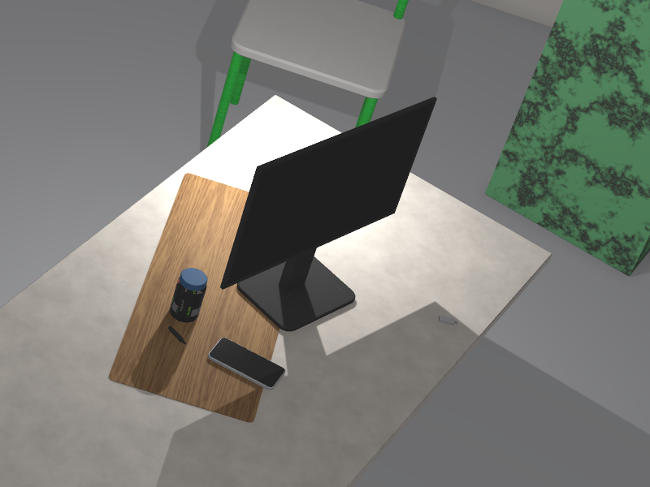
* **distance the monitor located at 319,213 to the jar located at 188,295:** 0.31 m
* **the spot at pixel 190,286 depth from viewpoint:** 3.77 m
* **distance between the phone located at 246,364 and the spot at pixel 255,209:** 0.34 m
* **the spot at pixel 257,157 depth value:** 4.31 m
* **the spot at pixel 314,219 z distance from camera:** 3.84 m
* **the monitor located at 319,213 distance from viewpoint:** 3.84 m
